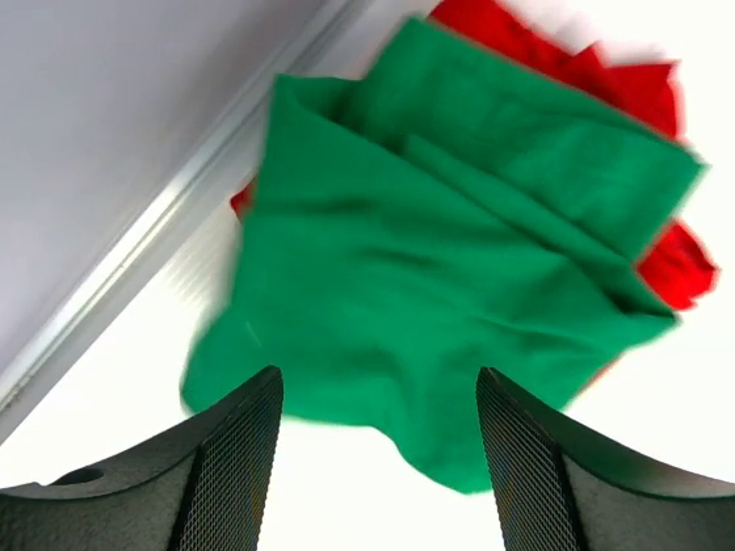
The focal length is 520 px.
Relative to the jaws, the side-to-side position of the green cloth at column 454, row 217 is 1.3 in right.
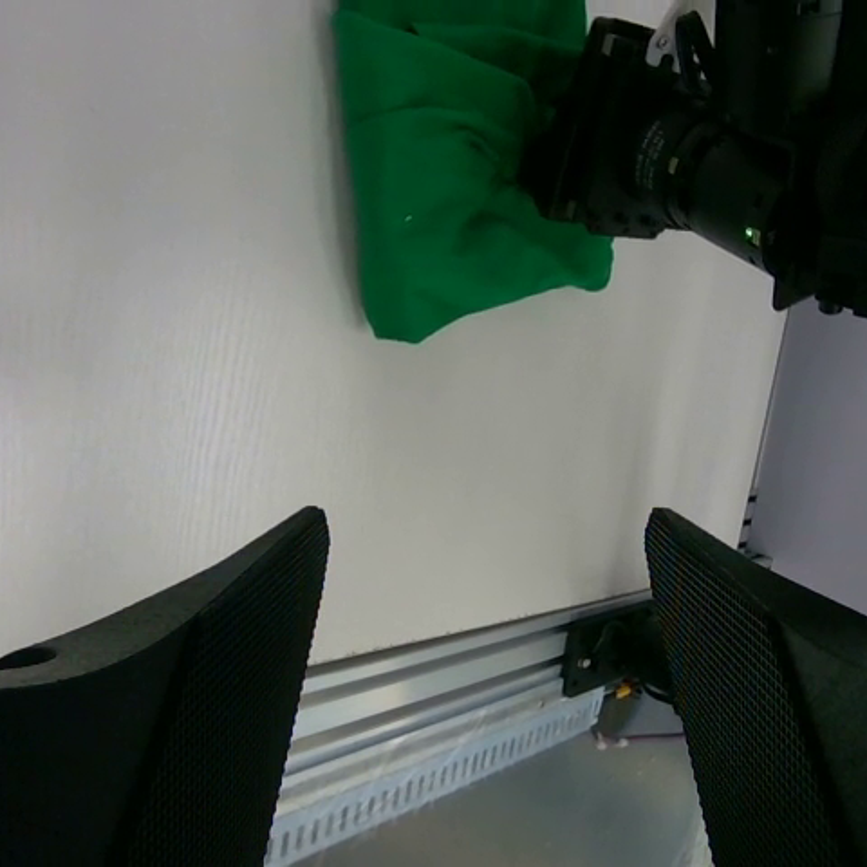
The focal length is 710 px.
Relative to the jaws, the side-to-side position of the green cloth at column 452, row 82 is 0.8 in left.
